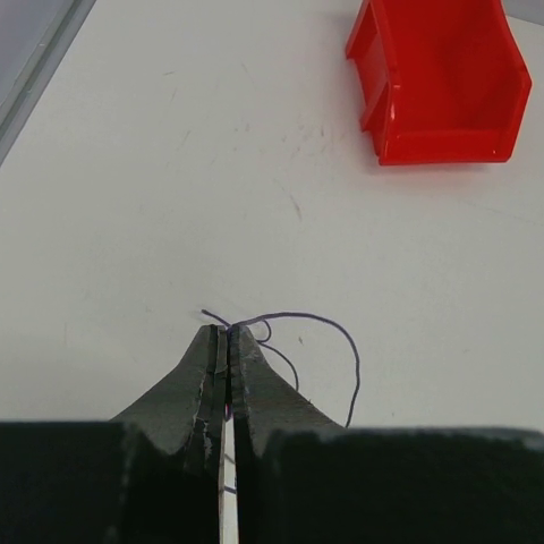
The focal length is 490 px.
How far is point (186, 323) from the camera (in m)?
0.388
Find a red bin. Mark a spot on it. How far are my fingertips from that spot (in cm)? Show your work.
Where the fingertips would meet: pixel (230, 338), depth ≈ 14.9 cm
Red bin: pixel (431, 48), depth ≈ 50.7 cm
Forward = object depth - fingertip depth = 50.7 - 14.9 = 35.8 cm
Right of the fingertips ≈ 20.5 cm
Down from the fingertips ≈ -25.6 cm
Distance = √(forward² + right² + down²) = √(35.8² + 20.5² + (-25.6)²) = 48.6 cm
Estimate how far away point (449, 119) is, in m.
0.476
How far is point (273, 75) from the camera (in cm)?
48.6
